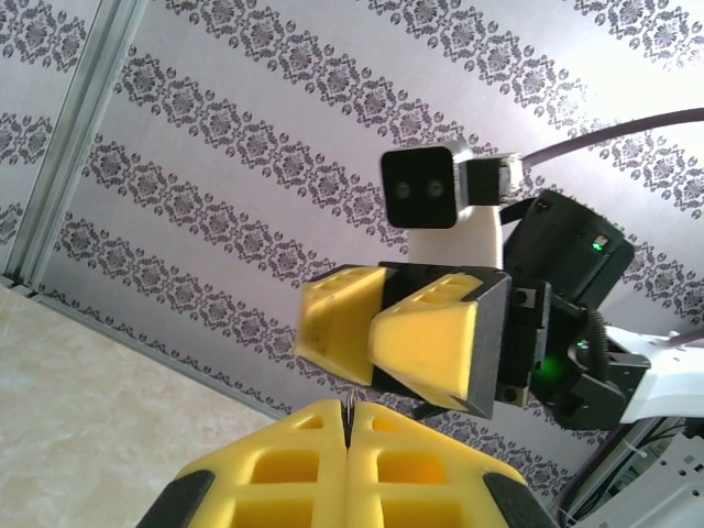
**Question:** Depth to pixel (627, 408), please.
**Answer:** 29.4 cm

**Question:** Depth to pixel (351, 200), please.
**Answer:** 65.2 cm

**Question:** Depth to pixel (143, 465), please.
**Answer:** 47.3 cm

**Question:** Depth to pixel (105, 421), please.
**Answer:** 49.5 cm

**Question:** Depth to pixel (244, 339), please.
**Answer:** 72.0 cm

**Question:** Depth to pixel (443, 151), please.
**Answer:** 20.7 cm

